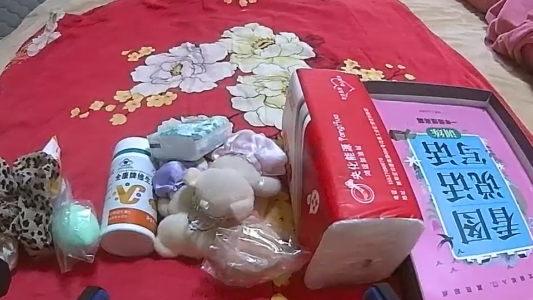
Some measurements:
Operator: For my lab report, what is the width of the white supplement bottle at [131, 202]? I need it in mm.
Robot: Around 42 millimeters across.
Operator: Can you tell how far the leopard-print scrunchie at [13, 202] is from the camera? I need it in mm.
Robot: 252 millimeters from the camera.
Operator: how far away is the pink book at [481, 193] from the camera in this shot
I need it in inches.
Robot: Its depth is about 12 inches.
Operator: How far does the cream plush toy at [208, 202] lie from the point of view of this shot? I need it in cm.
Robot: It's about 25 centimeters away.
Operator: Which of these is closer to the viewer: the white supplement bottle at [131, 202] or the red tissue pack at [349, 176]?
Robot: Going with the red tissue pack.
